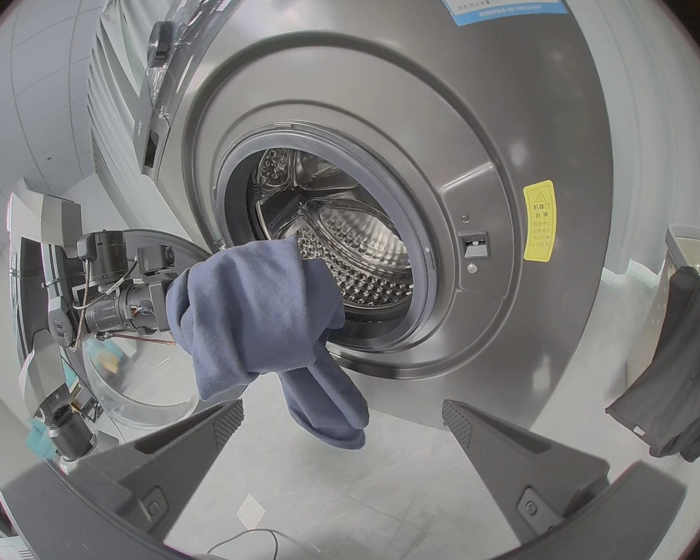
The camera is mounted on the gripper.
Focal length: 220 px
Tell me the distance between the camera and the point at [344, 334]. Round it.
35 cm

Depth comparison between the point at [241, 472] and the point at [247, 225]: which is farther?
The point at [241, 472]

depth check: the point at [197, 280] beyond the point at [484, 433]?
Yes

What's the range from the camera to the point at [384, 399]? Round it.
42 cm

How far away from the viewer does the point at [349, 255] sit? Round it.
60 cm

